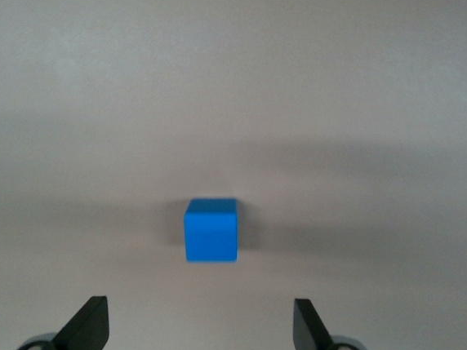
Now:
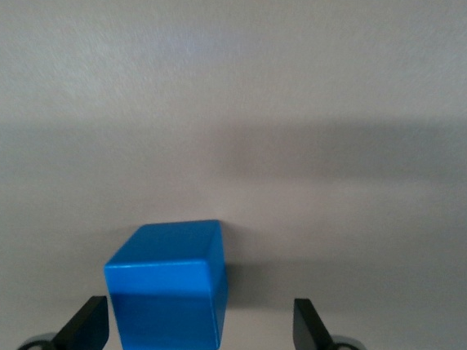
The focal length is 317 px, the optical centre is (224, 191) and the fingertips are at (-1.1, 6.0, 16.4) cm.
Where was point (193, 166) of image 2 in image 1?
[224, 164]
